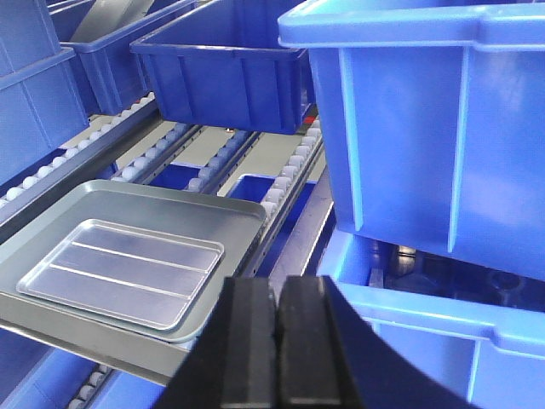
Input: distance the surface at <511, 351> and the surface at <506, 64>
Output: 16.3 centimetres.
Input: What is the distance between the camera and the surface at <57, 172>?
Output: 72.0 centimetres.
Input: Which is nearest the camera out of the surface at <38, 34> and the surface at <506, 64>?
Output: The surface at <506, 64>.
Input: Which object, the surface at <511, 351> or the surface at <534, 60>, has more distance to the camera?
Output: The surface at <511, 351>.
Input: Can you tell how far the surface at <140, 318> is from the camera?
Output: 47.8 centimetres.
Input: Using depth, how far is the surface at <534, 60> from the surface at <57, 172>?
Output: 71.2 centimetres.
